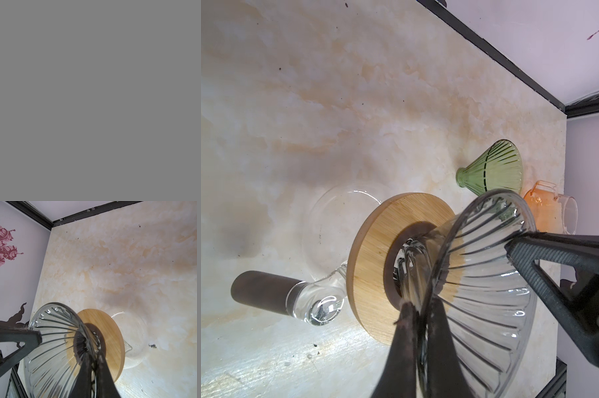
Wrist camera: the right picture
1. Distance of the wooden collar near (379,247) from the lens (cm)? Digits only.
14.2
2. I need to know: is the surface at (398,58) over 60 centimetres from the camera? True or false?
false
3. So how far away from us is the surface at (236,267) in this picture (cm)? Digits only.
20.7
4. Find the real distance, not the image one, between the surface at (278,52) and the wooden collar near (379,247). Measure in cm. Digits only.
20.0
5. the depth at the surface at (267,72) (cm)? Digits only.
21.0
